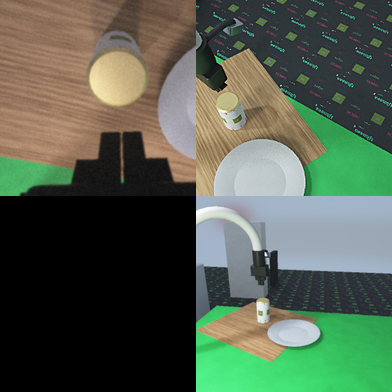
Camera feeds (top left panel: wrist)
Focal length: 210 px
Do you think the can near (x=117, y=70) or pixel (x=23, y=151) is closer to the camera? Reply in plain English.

Between the can near (x=117, y=70) and pixel (x=23, y=151), the lens is nearest to the can near (x=117, y=70).

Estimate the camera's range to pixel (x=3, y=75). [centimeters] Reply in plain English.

The distance between the lens and pixel (x=3, y=75) is 35.8 cm.

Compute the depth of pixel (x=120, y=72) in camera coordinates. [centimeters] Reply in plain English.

In this image, the depth of pixel (x=120, y=72) is roughly 21.4 cm.

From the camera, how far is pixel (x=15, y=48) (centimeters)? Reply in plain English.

Pixel (x=15, y=48) has a depth from the camera of 33.8 cm.

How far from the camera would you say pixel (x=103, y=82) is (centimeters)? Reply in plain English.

The estimated depth of pixel (x=103, y=82) from the camera is 22.0 cm.

